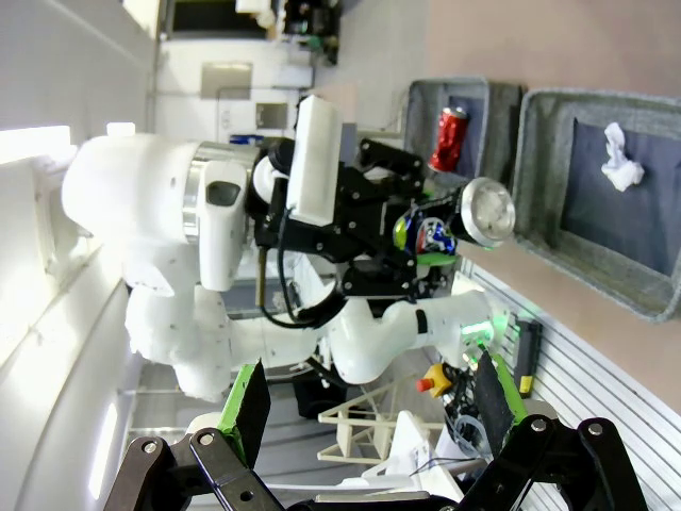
Let me know the depth of point <596, 243>. Use centimeters. -> 44.5 centimetres
is point <553, 218> further away than 100 centimetres from cam -> no
How far away from the viewer does point <571, 351> sit? Use centimeters. -> 65.0 centimetres
How much distance separates the camera from point <100, 423>? Use centimeters. -> 267.8 centimetres
Distance of point <659, 205> from the lens? Use centimeters. -> 34.2 centimetres
Is point <97, 447> farther from the camera than point <483, 262>, or is it the other way around? -> point <97, 447>
distance point <596, 243> and point <97, 447>
Use centimeters. -> 341.1 centimetres
